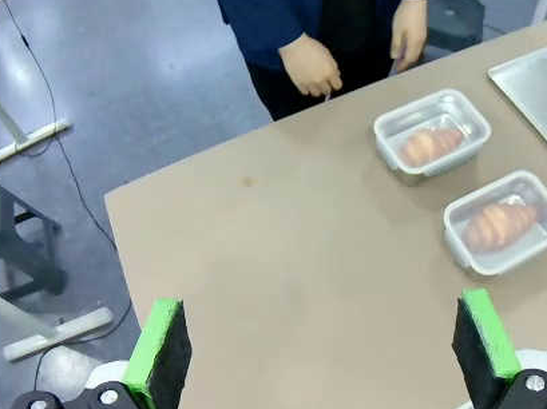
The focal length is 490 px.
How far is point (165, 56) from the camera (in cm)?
229.3
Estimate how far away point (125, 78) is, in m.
2.233
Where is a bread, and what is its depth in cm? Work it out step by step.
Location: (499, 225)
Edge pixels: (500, 203), (500, 249)
Size in pixels = 249 - 203 = 46 px
Actual size ≈ 7.5 cm
Distance = focal length * actual size / size in pixels = 490 * 7.5 / 46 = 79.9 cm
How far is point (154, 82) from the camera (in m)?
2.204
